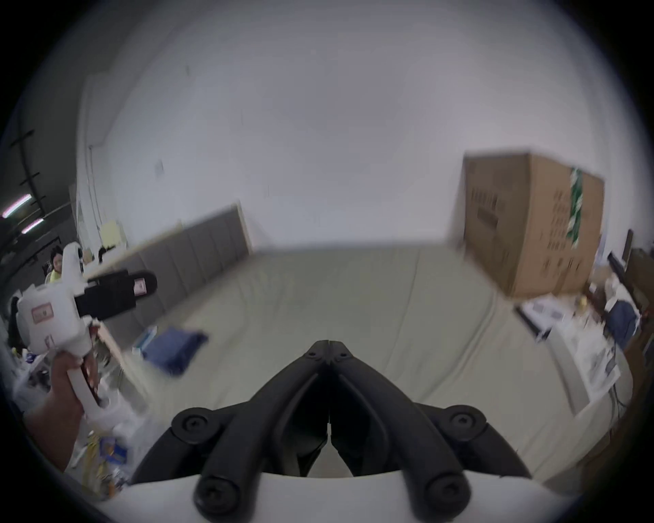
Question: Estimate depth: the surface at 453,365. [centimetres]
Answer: about 35.6 centimetres

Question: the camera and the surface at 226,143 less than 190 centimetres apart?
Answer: yes

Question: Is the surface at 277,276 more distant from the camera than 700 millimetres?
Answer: yes

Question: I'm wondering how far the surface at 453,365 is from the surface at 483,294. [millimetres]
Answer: about 348 millimetres

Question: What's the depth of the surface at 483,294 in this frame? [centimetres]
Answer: about 54.3 centimetres

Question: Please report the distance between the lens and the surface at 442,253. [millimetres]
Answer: about 873 millimetres

